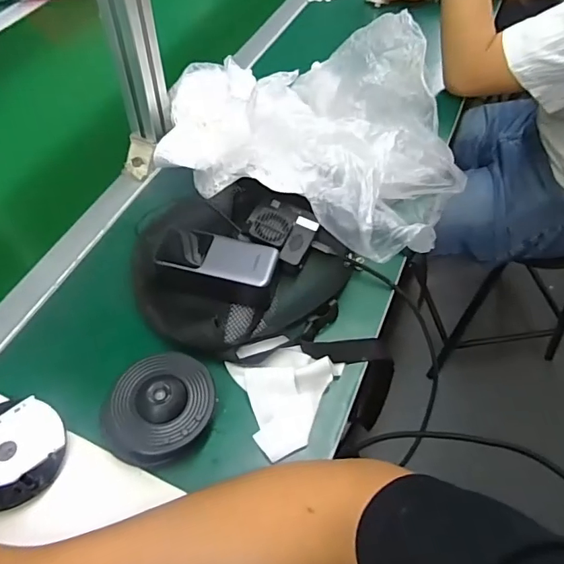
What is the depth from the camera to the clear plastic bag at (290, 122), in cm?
57.7
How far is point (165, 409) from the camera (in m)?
0.422
